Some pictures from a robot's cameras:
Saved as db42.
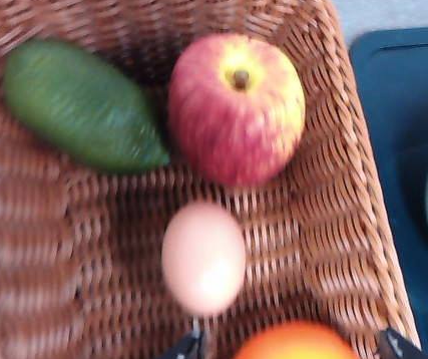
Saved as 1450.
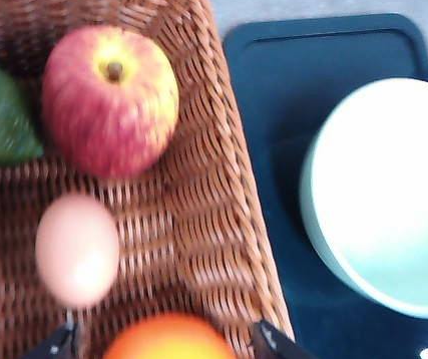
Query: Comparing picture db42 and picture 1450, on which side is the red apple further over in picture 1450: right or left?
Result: left
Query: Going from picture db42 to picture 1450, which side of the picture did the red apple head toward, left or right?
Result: left
